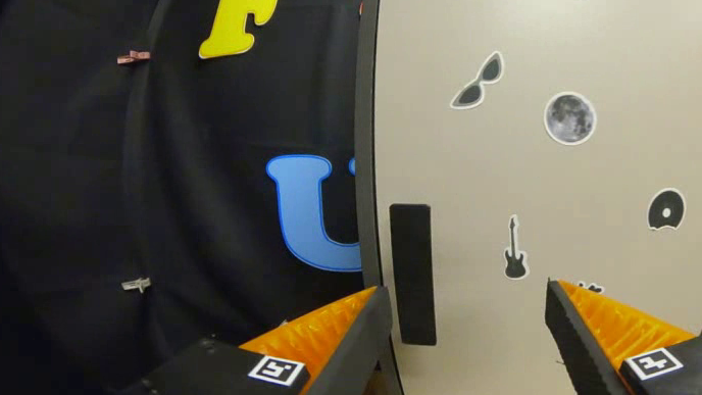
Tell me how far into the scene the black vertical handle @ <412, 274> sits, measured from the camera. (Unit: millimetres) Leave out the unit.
254
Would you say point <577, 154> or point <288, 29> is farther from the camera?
point <288, 29>
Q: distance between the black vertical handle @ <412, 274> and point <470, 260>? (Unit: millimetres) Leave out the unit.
50
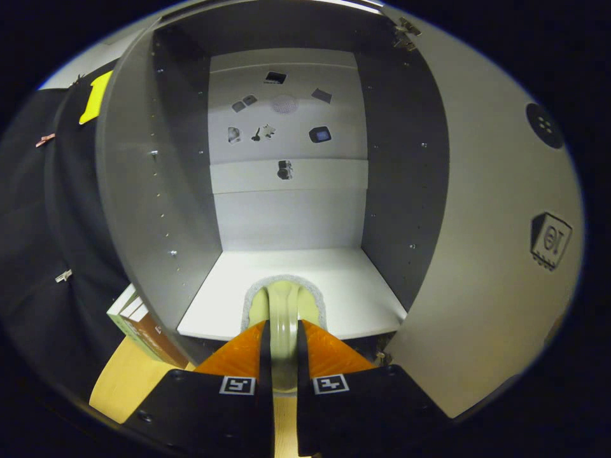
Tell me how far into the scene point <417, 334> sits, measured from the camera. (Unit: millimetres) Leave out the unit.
227
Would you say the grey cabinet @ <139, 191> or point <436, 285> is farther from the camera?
point <436, 285>
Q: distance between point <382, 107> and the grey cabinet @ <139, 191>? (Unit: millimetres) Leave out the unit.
417
